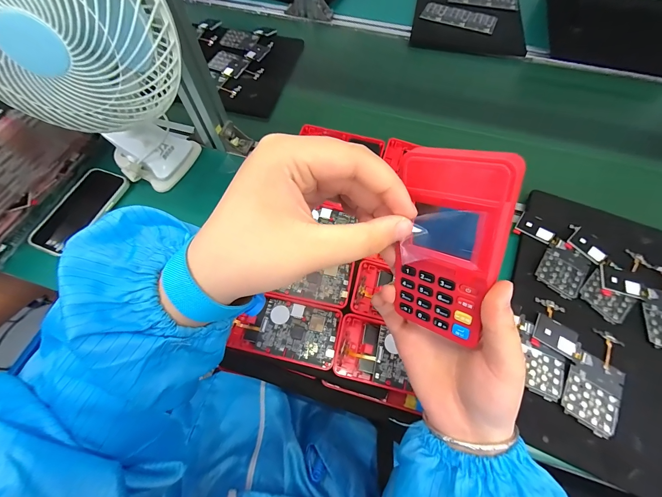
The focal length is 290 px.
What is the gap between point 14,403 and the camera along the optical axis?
0.554 ft

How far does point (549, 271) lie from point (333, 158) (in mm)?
391

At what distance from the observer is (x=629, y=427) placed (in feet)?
1.016

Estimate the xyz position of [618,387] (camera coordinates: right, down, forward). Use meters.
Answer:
(0.327, 0.158, 0.327)

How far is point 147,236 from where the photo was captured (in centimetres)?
18.2

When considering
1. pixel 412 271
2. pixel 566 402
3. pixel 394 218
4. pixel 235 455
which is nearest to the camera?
pixel 394 218

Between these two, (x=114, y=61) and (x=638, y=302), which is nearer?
(x=114, y=61)

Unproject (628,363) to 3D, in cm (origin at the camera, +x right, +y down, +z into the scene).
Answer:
(34.9, 13.5, 33.7)

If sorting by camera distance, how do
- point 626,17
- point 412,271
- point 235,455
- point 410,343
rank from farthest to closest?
point 626,17, point 235,455, point 410,343, point 412,271

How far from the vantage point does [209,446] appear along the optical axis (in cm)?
37.0

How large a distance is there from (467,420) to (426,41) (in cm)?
76.8

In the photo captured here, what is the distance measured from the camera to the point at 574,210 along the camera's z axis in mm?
424

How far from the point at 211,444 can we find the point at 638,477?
1.561ft

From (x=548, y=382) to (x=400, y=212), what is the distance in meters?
0.324

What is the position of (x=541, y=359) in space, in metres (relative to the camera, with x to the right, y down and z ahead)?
(0.249, 0.132, 0.340)

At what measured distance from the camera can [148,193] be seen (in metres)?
0.467

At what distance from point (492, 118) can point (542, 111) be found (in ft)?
0.387

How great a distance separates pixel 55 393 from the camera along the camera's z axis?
0.592 feet

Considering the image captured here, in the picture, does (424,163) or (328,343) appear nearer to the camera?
(424,163)

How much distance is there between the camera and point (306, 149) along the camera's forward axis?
0.134m

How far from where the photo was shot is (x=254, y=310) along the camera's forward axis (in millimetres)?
193

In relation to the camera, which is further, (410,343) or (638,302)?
(638,302)

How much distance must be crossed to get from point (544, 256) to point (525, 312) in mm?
91
